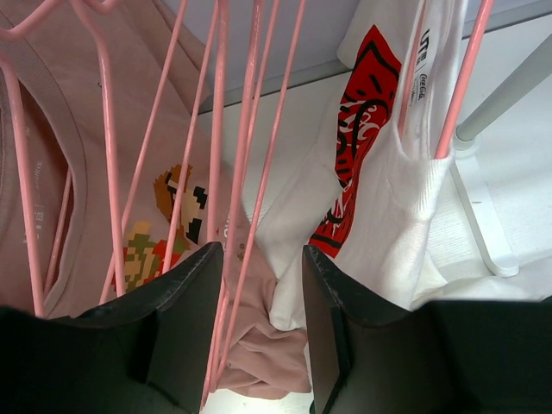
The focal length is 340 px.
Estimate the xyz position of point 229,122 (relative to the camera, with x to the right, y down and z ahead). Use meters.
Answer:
(-0.064, -0.133, 0.504)

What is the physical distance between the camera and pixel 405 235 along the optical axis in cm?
15.3

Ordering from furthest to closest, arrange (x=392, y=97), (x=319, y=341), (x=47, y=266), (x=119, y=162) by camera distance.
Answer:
(x=392, y=97) → (x=119, y=162) → (x=47, y=266) → (x=319, y=341)

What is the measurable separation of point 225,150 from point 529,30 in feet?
1.58

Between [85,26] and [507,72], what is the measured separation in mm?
540

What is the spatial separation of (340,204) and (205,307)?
0.31 metres

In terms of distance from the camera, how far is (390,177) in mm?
196

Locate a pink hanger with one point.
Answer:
(263, 172)

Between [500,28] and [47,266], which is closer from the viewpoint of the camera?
[47,266]

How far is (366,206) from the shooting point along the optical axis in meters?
0.25

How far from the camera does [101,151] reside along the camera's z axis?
0.26 metres

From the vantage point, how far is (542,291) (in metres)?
0.40

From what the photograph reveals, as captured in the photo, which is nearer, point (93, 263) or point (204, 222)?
point (93, 263)

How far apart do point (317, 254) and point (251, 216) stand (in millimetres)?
351

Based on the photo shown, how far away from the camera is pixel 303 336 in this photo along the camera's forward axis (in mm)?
410

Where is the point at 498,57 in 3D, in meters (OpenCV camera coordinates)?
(0.331, -0.227, 0.489)

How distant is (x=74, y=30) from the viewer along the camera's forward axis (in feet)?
0.74

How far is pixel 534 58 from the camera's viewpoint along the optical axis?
272 mm
